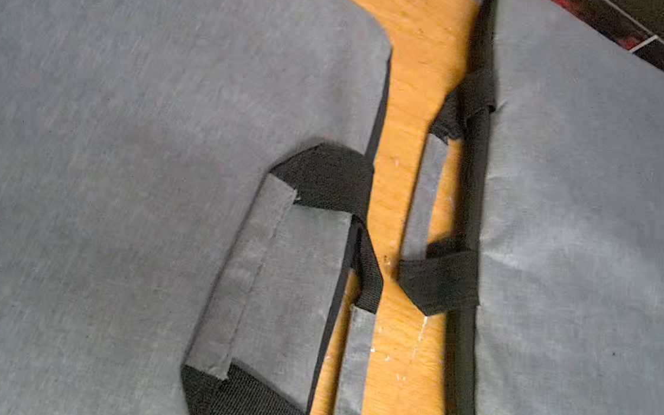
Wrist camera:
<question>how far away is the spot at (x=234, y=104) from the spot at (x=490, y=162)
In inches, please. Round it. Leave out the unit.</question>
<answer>8</answer>
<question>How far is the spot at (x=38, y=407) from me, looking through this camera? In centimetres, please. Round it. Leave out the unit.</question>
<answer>13</answer>
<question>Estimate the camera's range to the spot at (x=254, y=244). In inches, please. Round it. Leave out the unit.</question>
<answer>8</answer>
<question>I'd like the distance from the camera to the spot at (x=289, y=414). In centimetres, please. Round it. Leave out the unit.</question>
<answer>17</answer>
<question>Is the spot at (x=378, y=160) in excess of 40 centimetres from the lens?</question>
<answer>No</answer>
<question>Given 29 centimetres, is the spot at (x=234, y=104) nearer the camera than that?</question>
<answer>Yes</answer>
